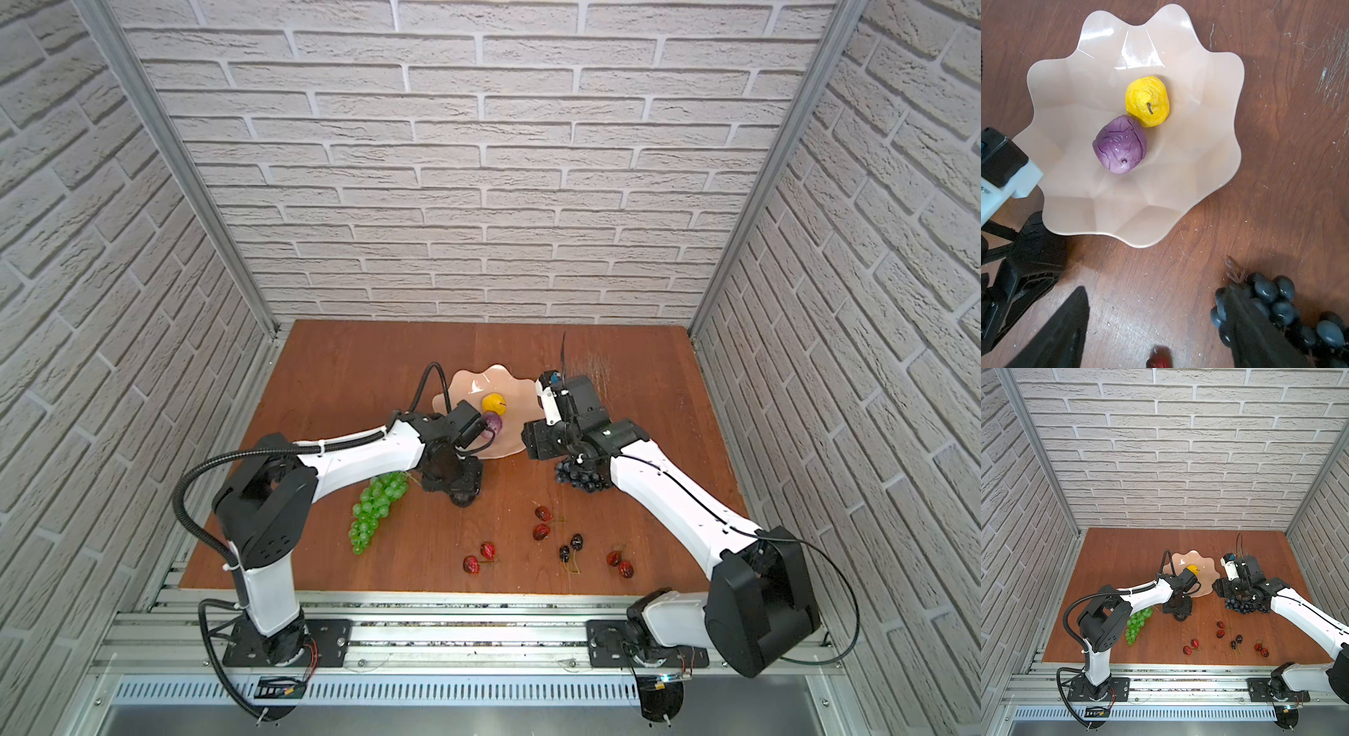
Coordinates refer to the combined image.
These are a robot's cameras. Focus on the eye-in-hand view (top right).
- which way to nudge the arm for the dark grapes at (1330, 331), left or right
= right
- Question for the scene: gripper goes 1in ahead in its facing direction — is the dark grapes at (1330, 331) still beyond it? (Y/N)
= Y
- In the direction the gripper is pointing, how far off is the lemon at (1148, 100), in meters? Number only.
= 0.173
